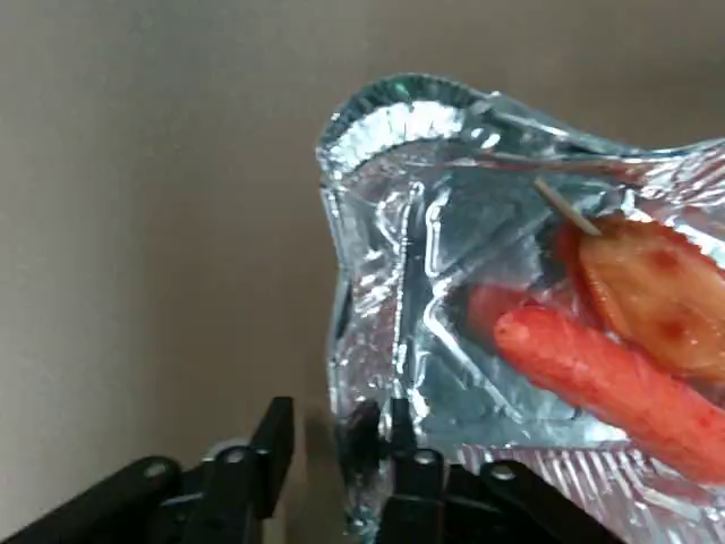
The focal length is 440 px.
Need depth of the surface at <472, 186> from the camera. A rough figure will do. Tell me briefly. 13 cm, roughly.
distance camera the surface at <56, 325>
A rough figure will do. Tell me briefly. I'd say 17 cm.
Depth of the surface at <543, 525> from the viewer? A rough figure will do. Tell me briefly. I'd estimate 8 cm.
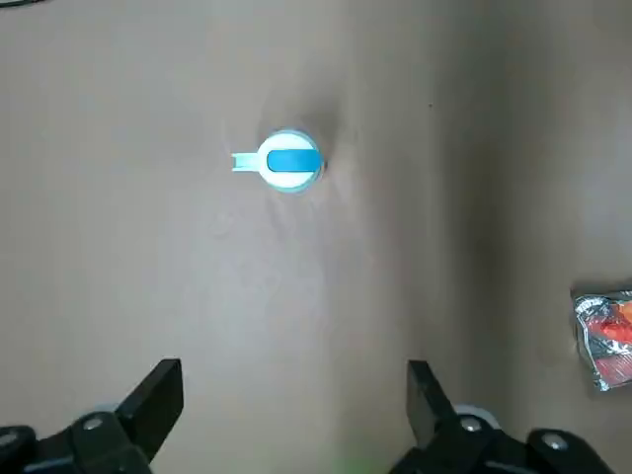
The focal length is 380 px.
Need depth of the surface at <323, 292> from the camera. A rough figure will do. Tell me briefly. 61 cm, roughly.
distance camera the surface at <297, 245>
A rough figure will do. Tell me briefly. I'd say 59 cm.
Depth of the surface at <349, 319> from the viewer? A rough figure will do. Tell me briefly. I'd estimate 62 cm.
